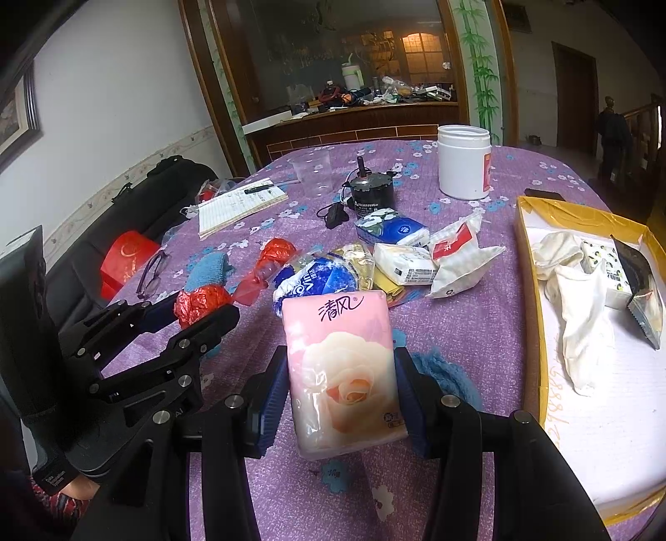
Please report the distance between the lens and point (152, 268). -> Depth: 15.6 in.
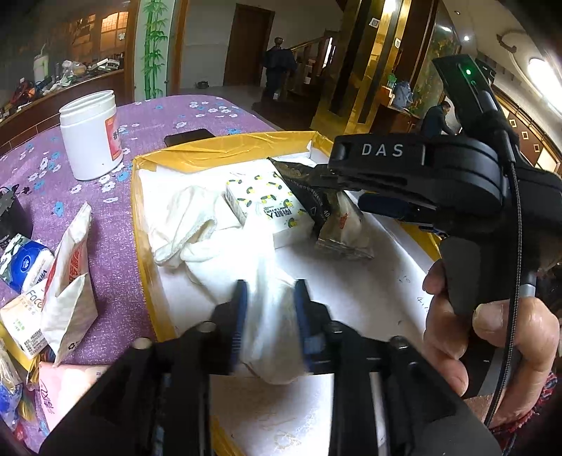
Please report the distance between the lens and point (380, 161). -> Depth: 3.2 in.
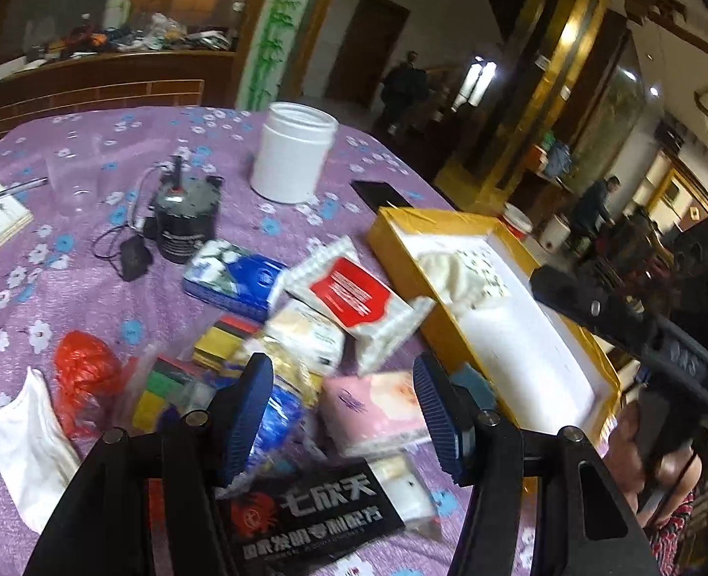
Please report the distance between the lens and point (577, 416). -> Depth: 10.0 in.
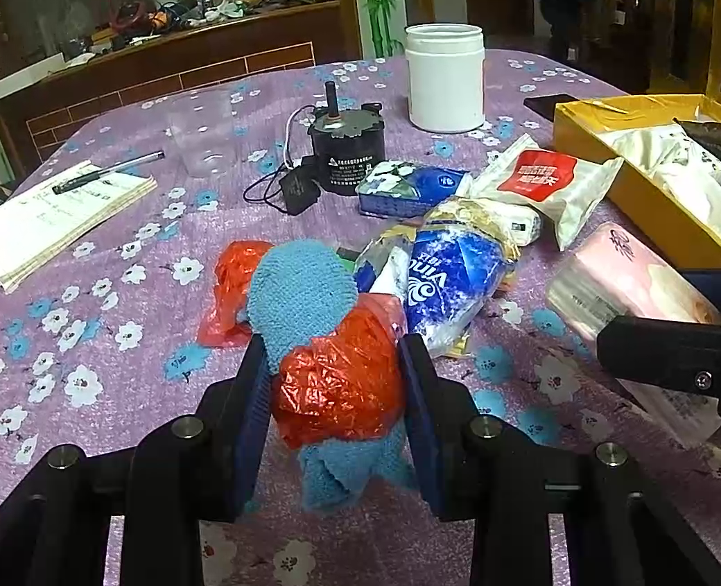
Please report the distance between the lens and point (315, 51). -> Depth: 43.5 in.
